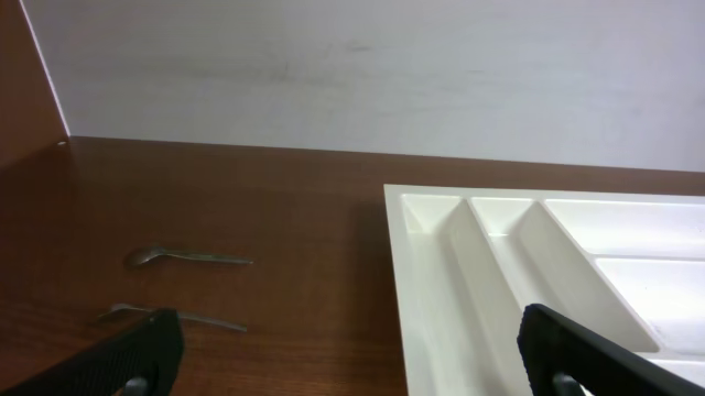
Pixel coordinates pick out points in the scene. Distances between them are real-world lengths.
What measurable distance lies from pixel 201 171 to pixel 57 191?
0.183 meters

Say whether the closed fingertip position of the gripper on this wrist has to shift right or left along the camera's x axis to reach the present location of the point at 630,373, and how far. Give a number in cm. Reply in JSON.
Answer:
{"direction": "right", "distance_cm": 4.8}

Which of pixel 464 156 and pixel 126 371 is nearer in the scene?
pixel 126 371

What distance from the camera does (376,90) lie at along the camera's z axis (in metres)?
0.578

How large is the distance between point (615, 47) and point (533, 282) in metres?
0.409

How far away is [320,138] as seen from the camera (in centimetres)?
62.3

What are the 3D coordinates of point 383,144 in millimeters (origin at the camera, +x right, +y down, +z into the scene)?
(52, -95, 622)

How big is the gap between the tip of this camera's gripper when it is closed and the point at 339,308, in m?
0.232

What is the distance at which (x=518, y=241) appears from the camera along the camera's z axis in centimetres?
40.3

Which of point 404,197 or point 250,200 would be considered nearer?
point 404,197

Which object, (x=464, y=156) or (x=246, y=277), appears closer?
(x=246, y=277)

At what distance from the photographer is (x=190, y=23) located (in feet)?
1.792

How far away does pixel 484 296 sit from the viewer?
31.2cm

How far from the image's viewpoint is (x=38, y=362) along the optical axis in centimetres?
26.3

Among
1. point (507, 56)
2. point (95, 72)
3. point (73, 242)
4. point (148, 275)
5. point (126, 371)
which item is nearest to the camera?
point (126, 371)

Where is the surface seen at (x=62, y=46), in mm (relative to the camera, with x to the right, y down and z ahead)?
(-474, -248, 575)

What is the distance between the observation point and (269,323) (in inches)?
11.80

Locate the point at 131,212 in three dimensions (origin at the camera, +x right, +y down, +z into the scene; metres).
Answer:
(-0.276, 0.017, 0.441)

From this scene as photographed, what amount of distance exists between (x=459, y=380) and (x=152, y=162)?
0.542 meters

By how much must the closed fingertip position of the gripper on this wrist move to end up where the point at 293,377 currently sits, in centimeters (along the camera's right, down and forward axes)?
(-4.3, 9.7, 16.4)

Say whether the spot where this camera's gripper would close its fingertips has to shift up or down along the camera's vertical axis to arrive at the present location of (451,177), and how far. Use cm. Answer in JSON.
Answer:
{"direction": "up", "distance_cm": 6.7}

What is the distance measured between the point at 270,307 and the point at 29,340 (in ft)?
0.612

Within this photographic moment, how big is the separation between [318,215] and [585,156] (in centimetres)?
47.7

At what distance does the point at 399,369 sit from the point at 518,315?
97 mm

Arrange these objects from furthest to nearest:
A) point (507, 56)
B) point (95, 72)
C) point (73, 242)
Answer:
point (95, 72), point (507, 56), point (73, 242)

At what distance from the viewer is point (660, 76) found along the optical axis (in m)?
0.538

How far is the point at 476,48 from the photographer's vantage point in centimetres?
53.9
